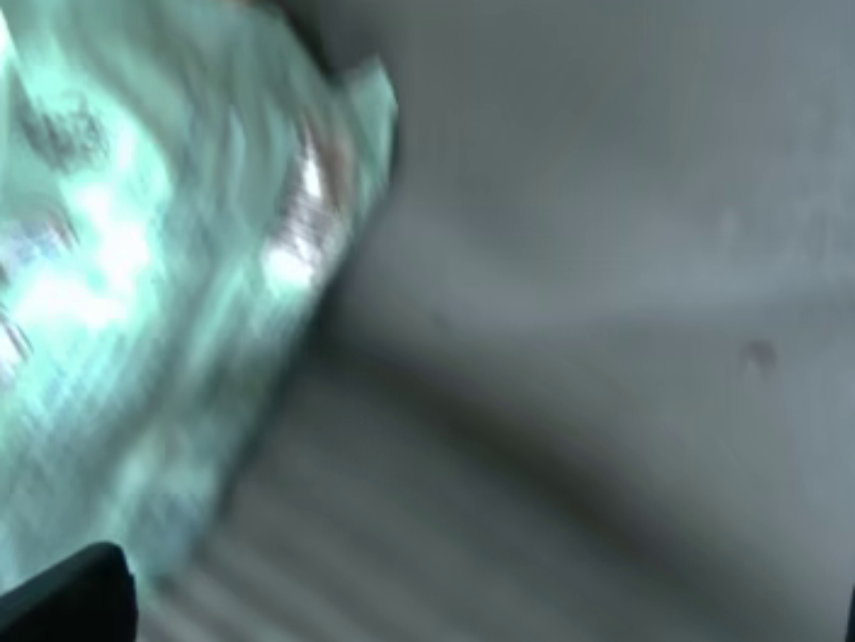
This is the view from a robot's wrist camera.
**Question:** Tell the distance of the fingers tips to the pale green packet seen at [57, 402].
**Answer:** Approximately 0.078 metres

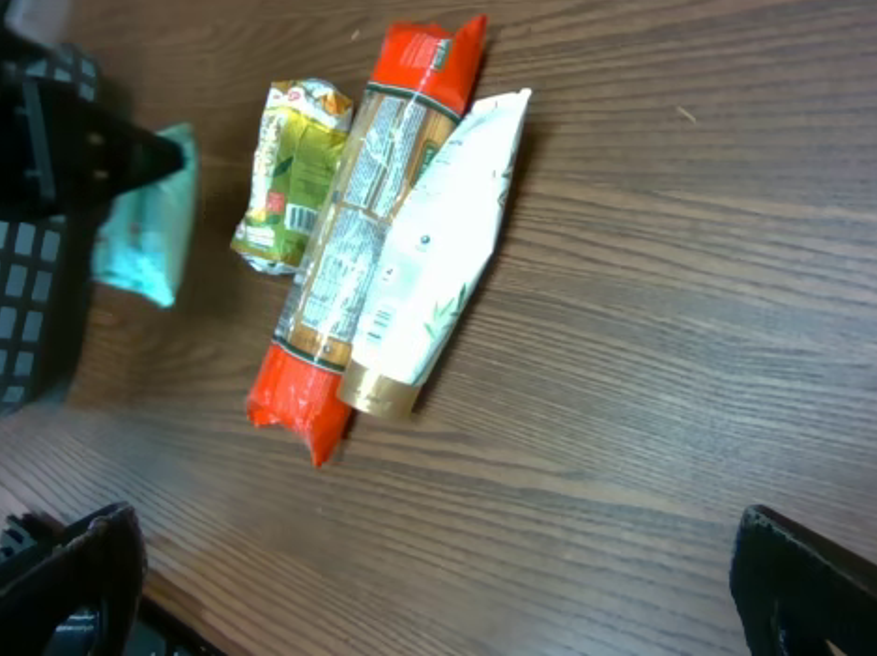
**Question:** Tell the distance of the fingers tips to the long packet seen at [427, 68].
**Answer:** Approximately 0.348 metres

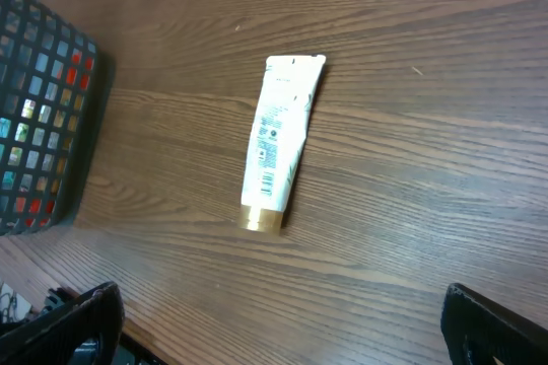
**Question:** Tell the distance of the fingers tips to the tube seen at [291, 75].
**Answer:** Approximately 0.329 metres

